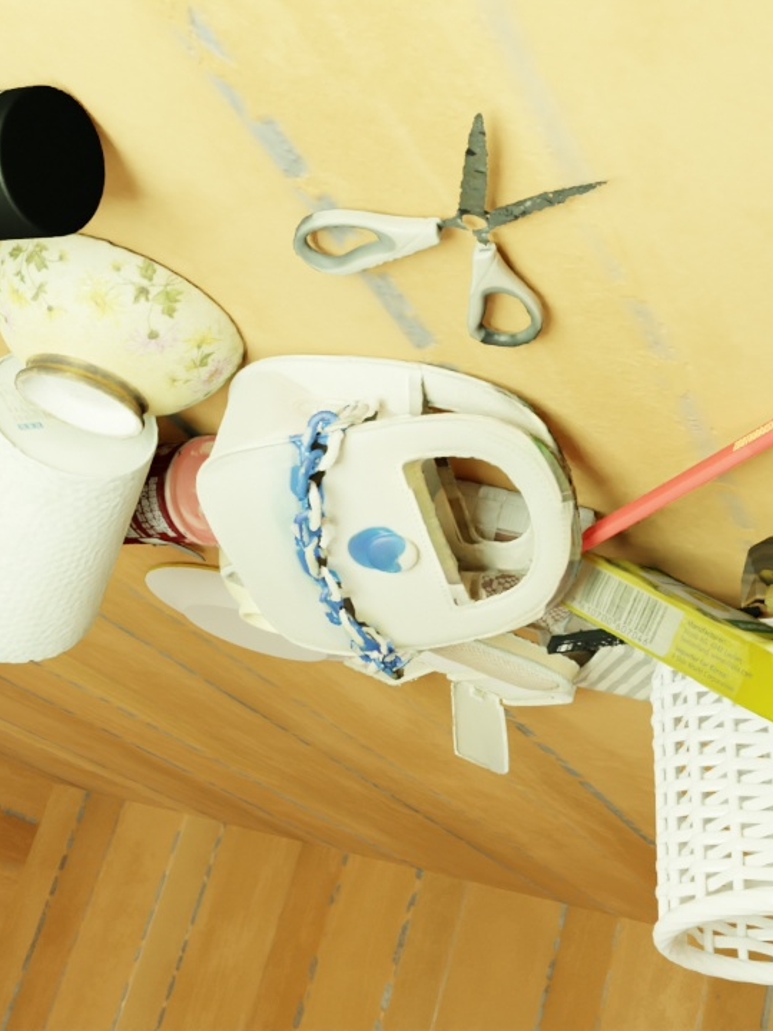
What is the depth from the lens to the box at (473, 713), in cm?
113.8
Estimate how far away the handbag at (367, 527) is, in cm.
73.0
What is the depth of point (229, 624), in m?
1.225
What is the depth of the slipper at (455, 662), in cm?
89.5
